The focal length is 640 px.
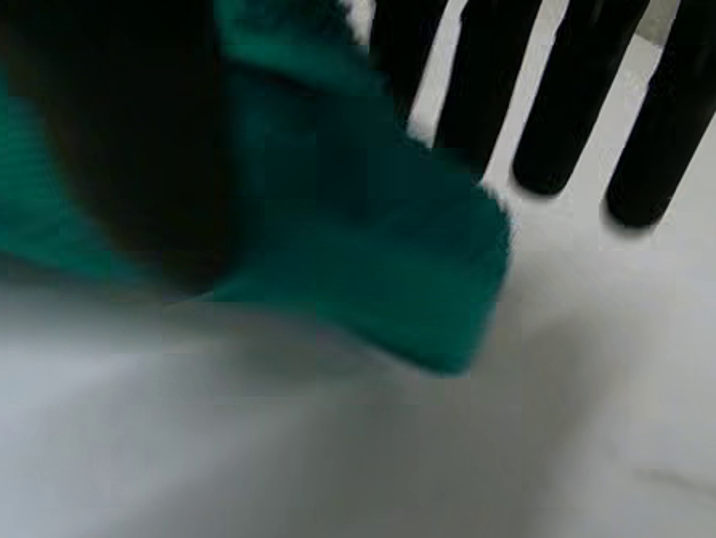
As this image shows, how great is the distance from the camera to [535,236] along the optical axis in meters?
0.23

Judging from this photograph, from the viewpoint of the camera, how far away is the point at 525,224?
0.23 meters

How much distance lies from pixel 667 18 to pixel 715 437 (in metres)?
0.54

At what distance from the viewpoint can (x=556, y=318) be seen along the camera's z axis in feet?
0.64

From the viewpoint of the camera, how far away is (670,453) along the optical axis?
16.2 cm

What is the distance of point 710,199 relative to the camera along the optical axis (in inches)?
11.94

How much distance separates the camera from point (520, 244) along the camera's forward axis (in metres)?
0.22

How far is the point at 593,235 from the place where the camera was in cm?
24.0

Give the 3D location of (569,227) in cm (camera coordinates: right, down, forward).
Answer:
(8.2, -1.6, 24.0)

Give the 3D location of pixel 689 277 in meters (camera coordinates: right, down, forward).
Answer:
(0.128, 0.003, 0.234)

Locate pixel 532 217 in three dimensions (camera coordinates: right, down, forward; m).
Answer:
(0.067, -0.020, 0.239)

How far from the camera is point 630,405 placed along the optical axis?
171 mm

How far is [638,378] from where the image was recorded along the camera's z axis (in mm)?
181
